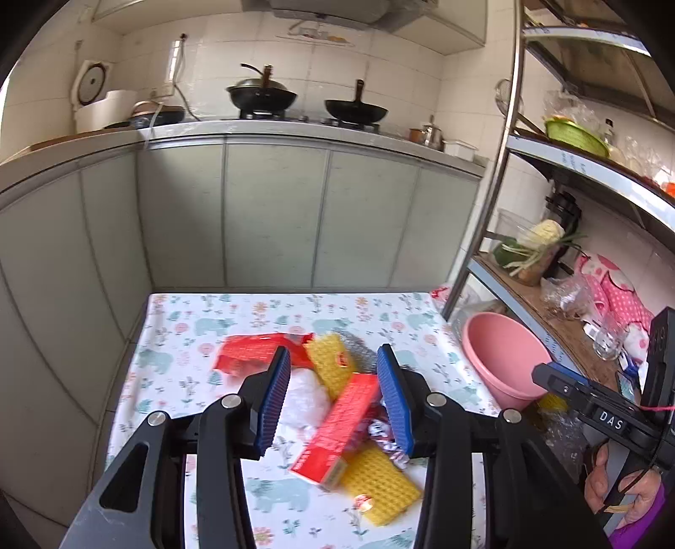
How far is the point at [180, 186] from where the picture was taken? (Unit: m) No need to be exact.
0.80 meters
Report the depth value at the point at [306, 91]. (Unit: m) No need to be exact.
1.13 meters
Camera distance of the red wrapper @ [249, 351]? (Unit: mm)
269 millimeters
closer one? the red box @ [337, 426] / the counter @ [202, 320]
the red box
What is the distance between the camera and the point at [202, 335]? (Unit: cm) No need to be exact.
34 centimeters
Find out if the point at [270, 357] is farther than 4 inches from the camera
yes
